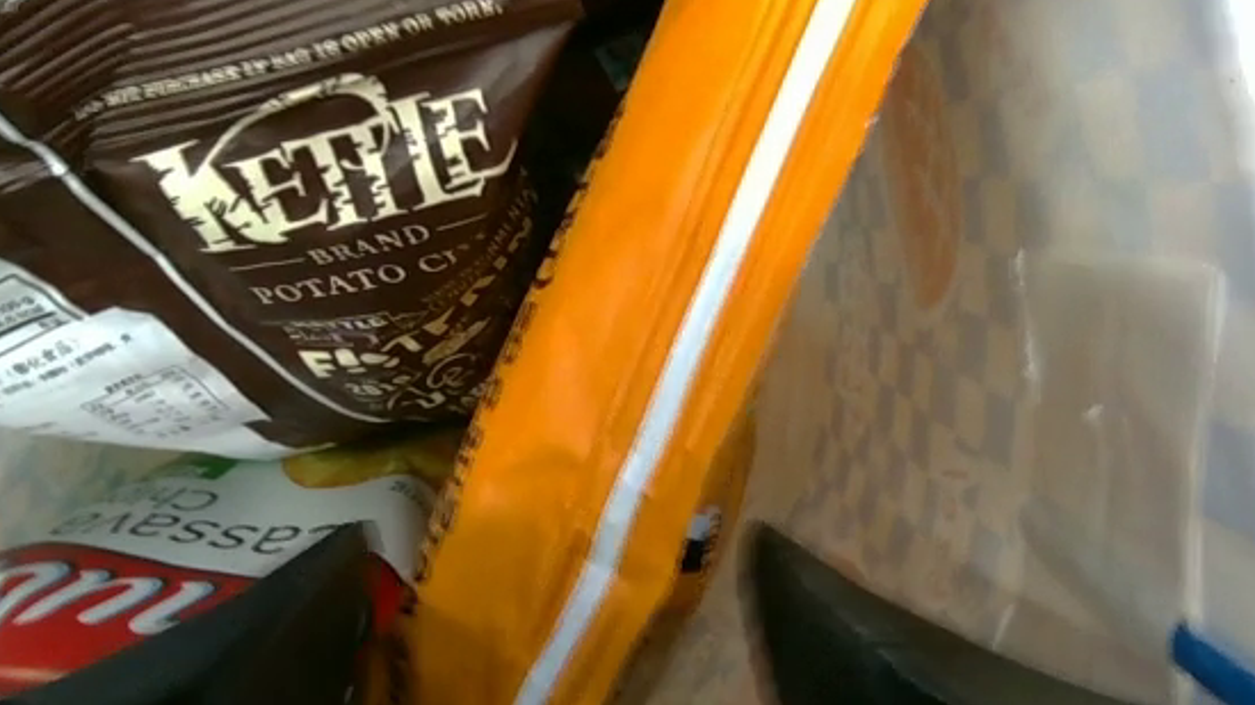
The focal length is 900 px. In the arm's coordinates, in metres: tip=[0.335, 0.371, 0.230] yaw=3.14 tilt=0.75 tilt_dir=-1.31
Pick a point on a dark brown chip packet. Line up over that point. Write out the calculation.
Dark brown chip packet: at (204, 199)
Where the gripper would land: (555, 526)
Gap right in the image ≈ -0.051 m
Gap up in the image ≈ 0.053 m
Image right, in the arm's axes = (cos(yaw), sin(yaw)) = (cos(3.14), sin(3.14)) = (-1.000, 0.002)
Image up, in the arm's axes = (-sin(yaw), cos(yaw)) = (-0.002, -1.000)
Move = gap right * image right + gap up * image up = -0.051 * (-1.000, 0.002) + 0.053 * (-0.002, -1.000) = (0.051, -0.053) m
Goal = tip + move = (0.335, 0.371) + (0.051, -0.053) = (0.386, 0.318) m
Distance to move = sqrt(0.051^2 + (-0.053)^2) = 0.074 m
Lined up to begin with (within 0.02 m)? 0.074 >= 0.02, so no
